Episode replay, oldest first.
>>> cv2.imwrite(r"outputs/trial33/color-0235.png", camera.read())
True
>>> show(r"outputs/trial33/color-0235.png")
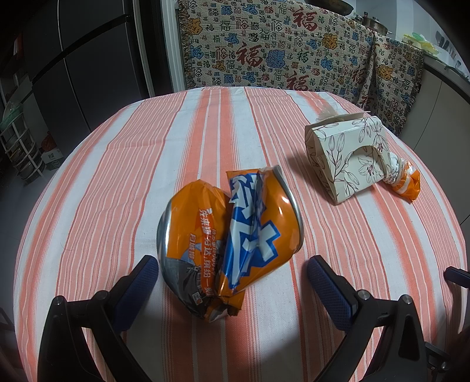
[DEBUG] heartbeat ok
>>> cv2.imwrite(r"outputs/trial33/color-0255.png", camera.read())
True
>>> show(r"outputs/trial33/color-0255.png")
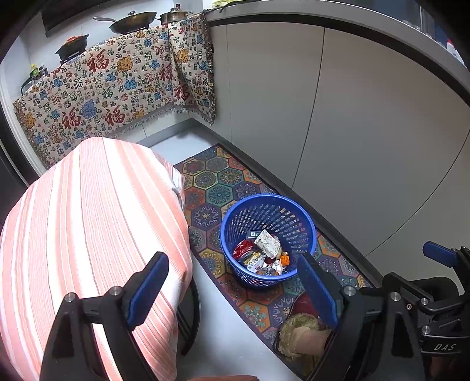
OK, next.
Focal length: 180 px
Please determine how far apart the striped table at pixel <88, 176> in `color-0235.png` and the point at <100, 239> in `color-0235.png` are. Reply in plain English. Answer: Going straight from the striped table at pixel <88, 176> in `color-0235.png` to the point at <100, 239> in `color-0235.png` covers 9.9 cm.
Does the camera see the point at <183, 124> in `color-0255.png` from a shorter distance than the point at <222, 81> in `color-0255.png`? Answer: Nope.
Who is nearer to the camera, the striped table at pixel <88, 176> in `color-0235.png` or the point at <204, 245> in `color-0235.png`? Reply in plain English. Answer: Looking at the striped table at pixel <88, 176> in `color-0235.png` and the point at <204, 245> in `color-0235.png`, what sits nearer the lens is the point at <204, 245> in `color-0235.png`.
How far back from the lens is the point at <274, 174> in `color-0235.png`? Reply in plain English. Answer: The point at <274, 174> in `color-0235.png` lies at roughly 8.6 cm from the camera.
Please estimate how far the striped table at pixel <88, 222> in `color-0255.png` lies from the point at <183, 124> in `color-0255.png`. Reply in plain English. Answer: In the real scene, the striped table at pixel <88, 222> in `color-0255.png` and the point at <183, 124> in `color-0255.png` are separated by 113.1 cm, point to point.
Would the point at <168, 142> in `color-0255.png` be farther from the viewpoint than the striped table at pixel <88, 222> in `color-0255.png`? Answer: Yep.
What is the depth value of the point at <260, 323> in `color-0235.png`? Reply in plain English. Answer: The point at <260, 323> in `color-0235.png` has a depth from the camera of 9.1 cm.
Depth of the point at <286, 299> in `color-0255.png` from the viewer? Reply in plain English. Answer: From the lens, the point at <286, 299> in `color-0255.png` is about 56.5 cm away.
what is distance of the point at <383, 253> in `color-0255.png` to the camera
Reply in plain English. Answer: The distance from the camera to the point at <383, 253> in `color-0255.png` is 44.8 cm.
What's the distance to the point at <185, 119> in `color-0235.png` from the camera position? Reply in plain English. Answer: Along the camera's viewing axis, the point at <185, 119> in `color-0235.png` is 22.5 cm out.
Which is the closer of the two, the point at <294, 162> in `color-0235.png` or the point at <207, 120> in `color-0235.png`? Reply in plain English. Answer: Weighing the point at <294, 162> in `color-0235.png` against the point at <207, 120> in `color-0235.png` for camera distance, the nearer is the point at <294, 162> in `color-0235.png`.
